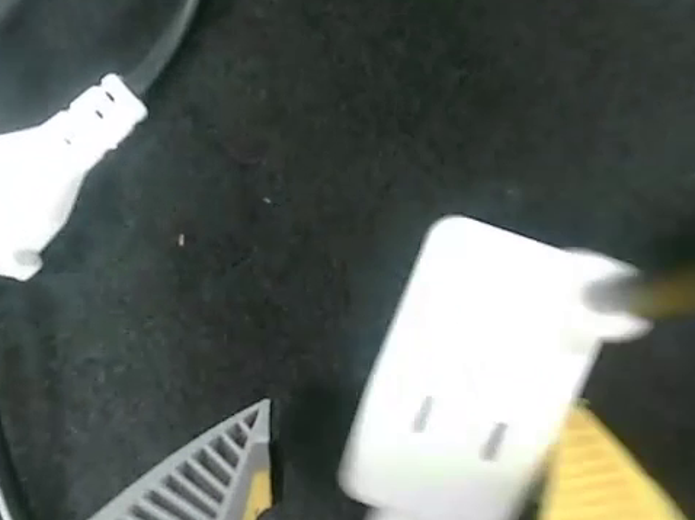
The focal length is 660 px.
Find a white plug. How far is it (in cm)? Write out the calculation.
Location: (493, 342)
Opposite edges: (380, 355), (558, 426)
Span in the image = sqrt((558 - 380)^2 + (426 - 355)^2) = 192 px
Physical span ≈ 3.2 cm
Depth = focal length * physical span / span in the image = 660 * 3.2 / 192 = 11.0 cm
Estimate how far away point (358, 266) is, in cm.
12.8
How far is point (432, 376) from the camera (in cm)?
11.3
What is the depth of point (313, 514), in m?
0.133
